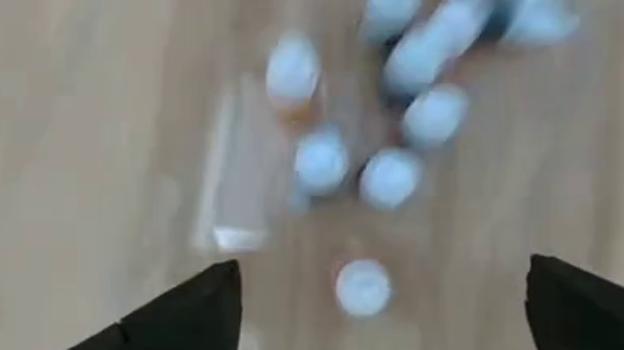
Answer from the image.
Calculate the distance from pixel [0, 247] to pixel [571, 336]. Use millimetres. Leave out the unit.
193
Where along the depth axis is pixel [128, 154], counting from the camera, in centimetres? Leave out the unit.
19.7
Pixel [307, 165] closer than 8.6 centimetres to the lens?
no
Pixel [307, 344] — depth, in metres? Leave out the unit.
0.194
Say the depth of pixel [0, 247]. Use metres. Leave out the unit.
0.193
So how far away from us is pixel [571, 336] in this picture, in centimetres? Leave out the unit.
8.5
